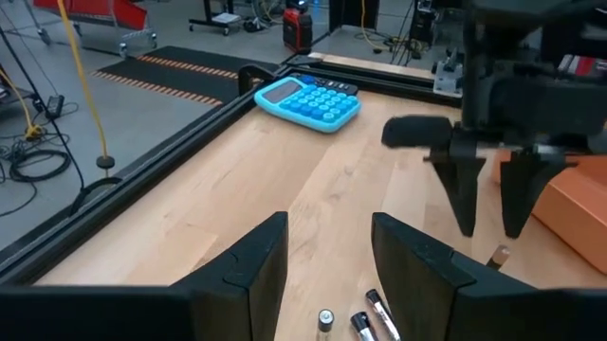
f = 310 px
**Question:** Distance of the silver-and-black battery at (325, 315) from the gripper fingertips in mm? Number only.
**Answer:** 117

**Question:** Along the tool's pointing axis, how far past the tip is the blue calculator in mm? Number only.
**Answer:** 391

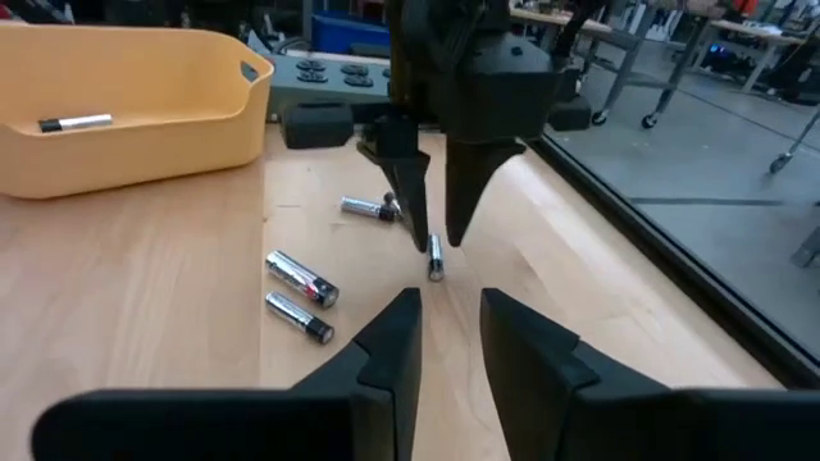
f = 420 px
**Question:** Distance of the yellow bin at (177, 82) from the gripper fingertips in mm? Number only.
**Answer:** 398

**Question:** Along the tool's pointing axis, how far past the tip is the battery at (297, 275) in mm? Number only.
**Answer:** 124

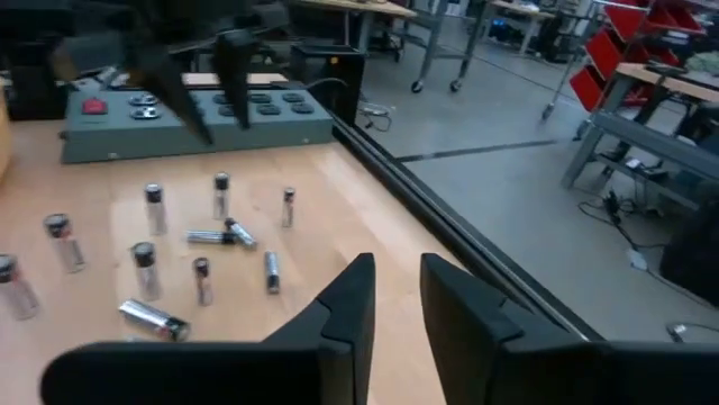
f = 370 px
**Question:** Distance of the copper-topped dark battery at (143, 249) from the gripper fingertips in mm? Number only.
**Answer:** 221

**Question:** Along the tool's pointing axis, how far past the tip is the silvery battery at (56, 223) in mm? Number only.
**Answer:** 144

